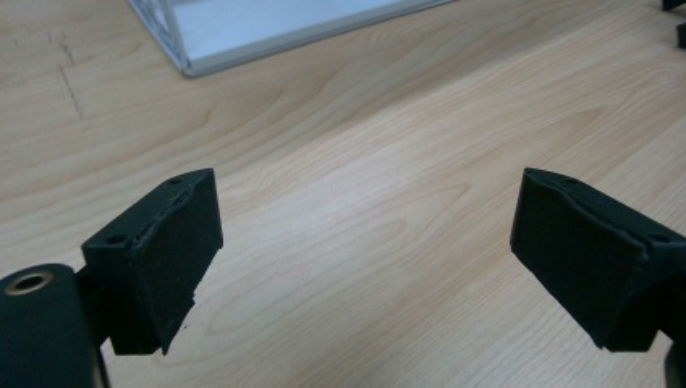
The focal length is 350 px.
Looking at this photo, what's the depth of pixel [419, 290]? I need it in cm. 16.6 cm.
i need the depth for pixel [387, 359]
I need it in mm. 147 mm.
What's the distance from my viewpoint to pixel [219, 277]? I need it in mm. 162 mm.
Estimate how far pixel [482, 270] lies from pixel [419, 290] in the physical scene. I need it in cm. 3.5 cm.
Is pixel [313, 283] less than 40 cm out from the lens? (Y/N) Y.
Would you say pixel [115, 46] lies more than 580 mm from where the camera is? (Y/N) N.
